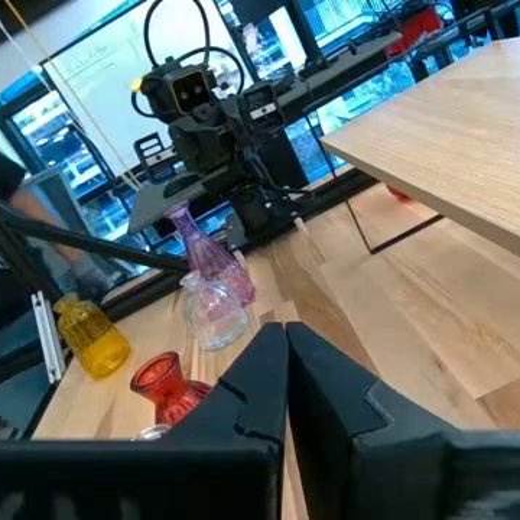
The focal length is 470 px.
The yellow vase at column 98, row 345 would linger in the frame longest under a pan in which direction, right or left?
left
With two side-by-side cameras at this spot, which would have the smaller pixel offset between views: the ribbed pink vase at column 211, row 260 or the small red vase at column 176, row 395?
the ribbed pink vase
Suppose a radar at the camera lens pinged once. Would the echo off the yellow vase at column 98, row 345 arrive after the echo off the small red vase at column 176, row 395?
yes
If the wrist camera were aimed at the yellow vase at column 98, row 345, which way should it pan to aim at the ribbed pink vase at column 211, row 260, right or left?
right
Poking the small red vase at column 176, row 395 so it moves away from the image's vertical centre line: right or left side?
right
